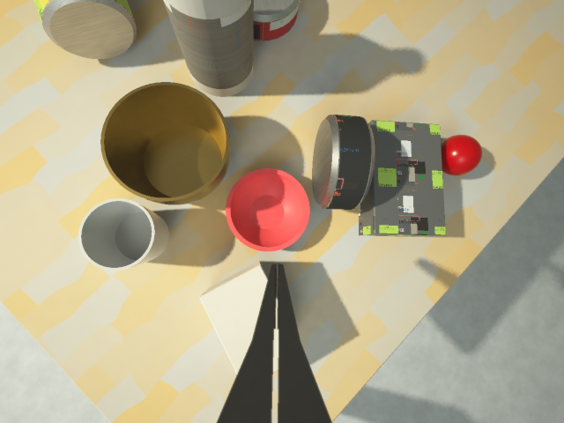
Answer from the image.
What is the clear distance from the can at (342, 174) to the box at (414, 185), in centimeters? 1.6cm
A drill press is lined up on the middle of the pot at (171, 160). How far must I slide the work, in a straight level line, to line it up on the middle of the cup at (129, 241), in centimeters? 8.4cm
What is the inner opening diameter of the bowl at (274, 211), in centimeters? 7.2cm
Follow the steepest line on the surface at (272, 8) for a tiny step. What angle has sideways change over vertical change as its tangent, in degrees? 90°
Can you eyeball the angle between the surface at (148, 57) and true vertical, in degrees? 90°
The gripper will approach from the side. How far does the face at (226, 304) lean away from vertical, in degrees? 90°
